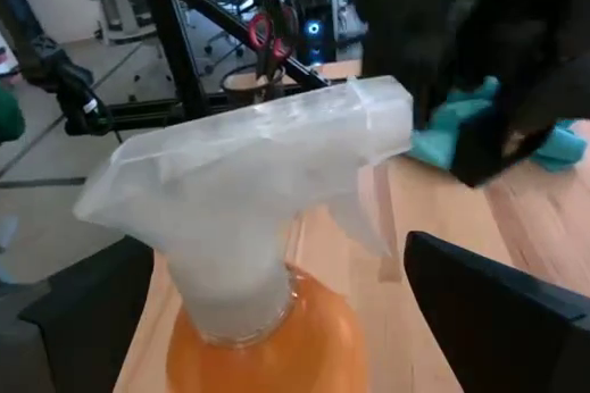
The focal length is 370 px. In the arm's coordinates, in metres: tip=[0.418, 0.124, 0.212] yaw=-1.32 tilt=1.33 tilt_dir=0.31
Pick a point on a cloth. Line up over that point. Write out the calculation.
Cloth: at (559, 153)
Where the gripper would land: (291, 252)
Error right in the image: about 0.269 m
Error up in the image: about 0.252 m
Image right, in the arm's axes = (cos(yaw), sin(yaw)) = (cos(-1.32), sin(-1.32)) = (0.248, -0.969)
Image up, in the arm's axes = (-sin(yaw), cos(yaw)) = (0.969, 0.248)
Move = error right * image right + error up * image up = 0.269 * (0.248, -0.969) + 0.252 * (0.969, 0.248) = (0.311, -0.198) m
Target = tip + move = (0.418, 0.124) + (0.311, -0.198) = (0.729, -0.074) m
Length of the move = sqrt(0.311^2 + (-0.198)^2) = 0.369 m
Lined up already (within 0.02 m)? 0.369 >= 0.02, so no
